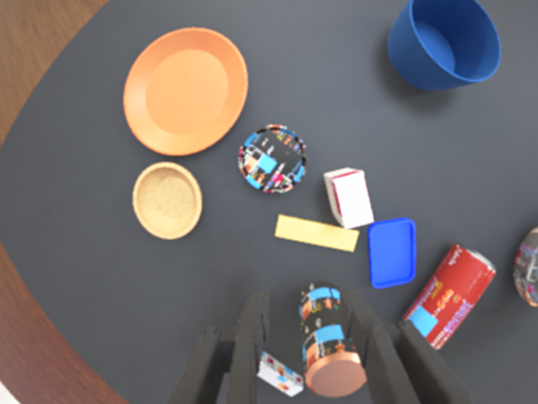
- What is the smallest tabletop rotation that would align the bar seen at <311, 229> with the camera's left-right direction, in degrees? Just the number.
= 11
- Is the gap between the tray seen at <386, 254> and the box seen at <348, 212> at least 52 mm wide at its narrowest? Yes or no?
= no
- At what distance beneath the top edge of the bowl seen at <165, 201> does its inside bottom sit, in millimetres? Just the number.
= 21
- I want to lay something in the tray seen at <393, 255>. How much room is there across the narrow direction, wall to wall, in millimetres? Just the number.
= 51
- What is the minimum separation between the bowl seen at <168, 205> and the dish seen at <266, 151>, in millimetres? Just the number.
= 46
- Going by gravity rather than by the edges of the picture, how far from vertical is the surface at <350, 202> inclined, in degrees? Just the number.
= 90
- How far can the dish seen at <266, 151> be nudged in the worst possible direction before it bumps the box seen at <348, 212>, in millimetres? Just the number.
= 21
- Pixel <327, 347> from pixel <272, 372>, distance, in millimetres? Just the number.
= 165
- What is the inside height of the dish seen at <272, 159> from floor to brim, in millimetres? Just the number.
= 10
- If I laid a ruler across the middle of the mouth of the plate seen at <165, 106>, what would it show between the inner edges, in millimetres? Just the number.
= 139
